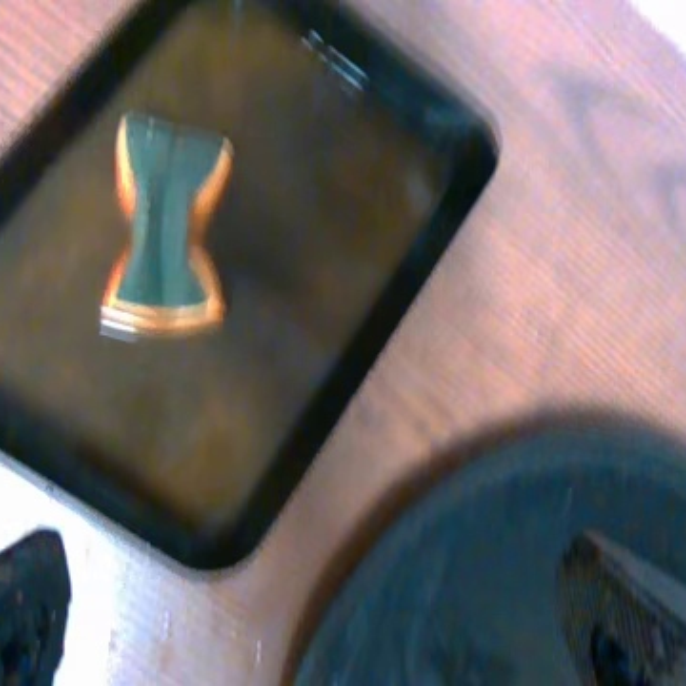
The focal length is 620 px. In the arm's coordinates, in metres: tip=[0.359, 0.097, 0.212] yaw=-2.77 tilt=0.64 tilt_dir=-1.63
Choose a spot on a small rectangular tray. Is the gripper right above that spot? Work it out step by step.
Small rectangular tray: at (170, 427)
Where the gripper would land: (178, 462)
Error right in the picture ≈ -0.004 m
Error up in the picture ≈ 0.017 m
Picture right, in the arm's axes = (cos(yaw), sin(yaw)) = (cos(-2.77), sin(-2.77)) = (-0.932, -0.363)
Picture up, in the arm's axes = (-sin(yaw), cos(yaw)) = (0.363, -0.932)
Move = error right × picture right + error up × picture up = -0.004 × (-0.932, -0.363) + 0.017 × (0.363, -0.932) = (0.010, -0.014) m
New position = tip + move = (0.359, 0.097) + (0.010, -0.014) = (0.369, 0.083) m
Distance to move = √(0.010² + (-0.014)²) = 0.017 m
Lined up (within 0.02 m)? 0.017 < 0.02, so yes
